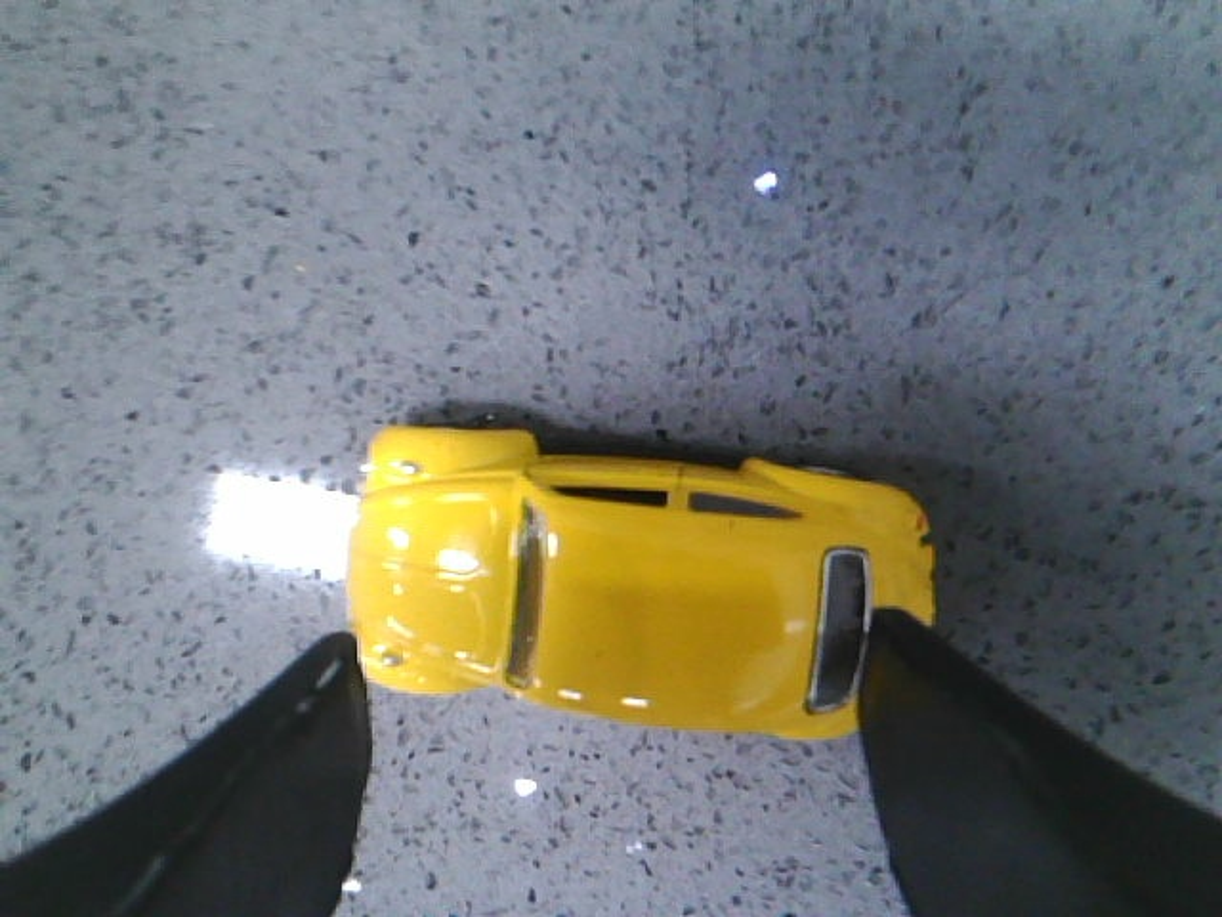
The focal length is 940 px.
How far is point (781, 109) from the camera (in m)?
0.175
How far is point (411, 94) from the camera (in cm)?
17.8
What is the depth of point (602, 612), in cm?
14.6
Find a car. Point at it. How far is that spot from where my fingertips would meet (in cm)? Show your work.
Where the fingertips would meet: at (629, 694), depth ≈ 11.7 cm
Car: at (638, 591), depth ≈ 14.6 cm
Ahead = object depth − fingertip depth = 14.6 − 11.7 = 2.9 cm
Right of the fingertips ≈ 0.2 cm
Down from the fingertips ≈ -0.8 cm
Distance = √(ahead² + right² + down²) = √(2.9² + 0.2² + (-0.8)²) = 3.0 cm
